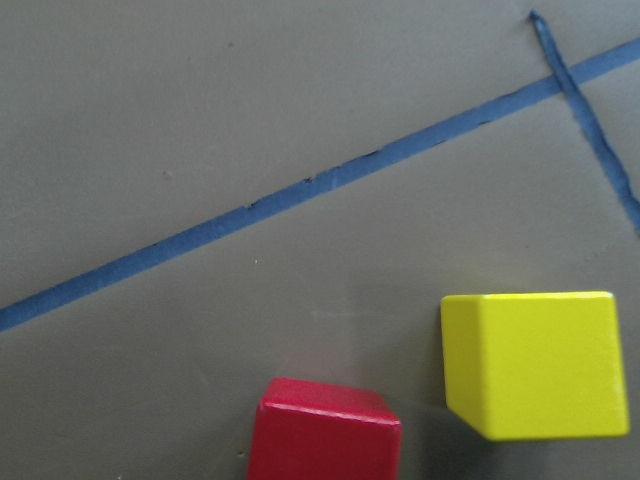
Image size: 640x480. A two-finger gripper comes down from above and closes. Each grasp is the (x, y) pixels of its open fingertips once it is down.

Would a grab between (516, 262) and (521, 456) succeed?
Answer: Yes

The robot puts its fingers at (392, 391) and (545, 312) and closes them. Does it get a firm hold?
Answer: No

